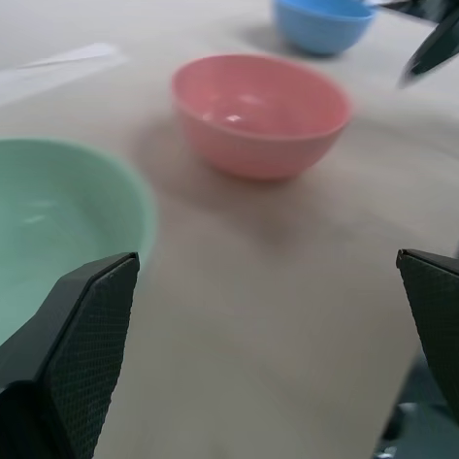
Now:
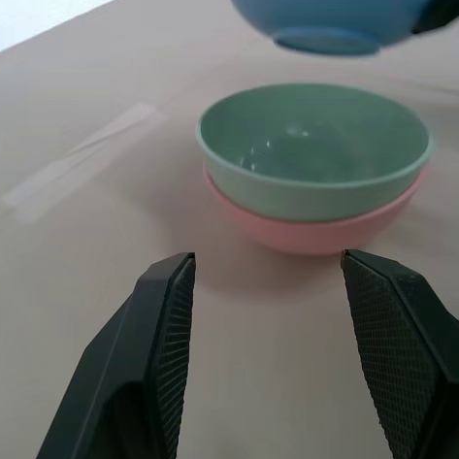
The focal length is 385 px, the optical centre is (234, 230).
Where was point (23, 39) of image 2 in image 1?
out of view
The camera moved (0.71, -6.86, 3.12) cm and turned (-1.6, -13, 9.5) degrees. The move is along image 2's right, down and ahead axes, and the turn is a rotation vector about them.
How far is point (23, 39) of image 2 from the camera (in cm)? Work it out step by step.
In image 1: out of view, so can't triangulate
Depth by eye ≈ 71.2 cm
